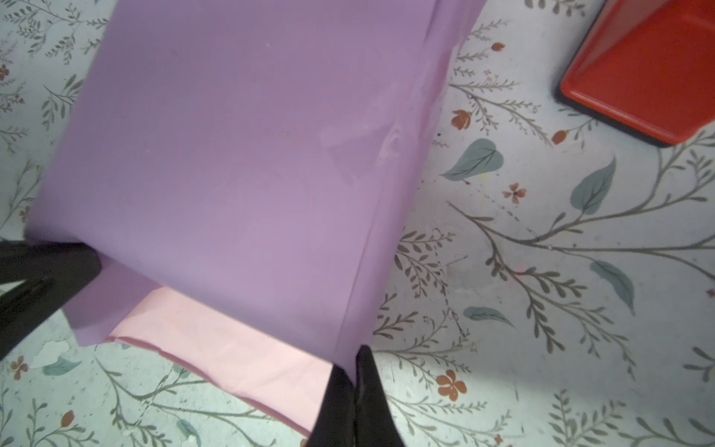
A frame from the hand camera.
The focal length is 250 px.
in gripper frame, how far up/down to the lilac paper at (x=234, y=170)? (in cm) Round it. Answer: up: 6
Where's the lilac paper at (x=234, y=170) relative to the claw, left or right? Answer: left
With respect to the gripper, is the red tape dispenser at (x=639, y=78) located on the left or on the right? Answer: right
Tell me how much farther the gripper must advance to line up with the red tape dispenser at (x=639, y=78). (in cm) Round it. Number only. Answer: 6
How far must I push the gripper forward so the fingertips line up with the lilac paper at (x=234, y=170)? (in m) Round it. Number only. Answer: 0.02
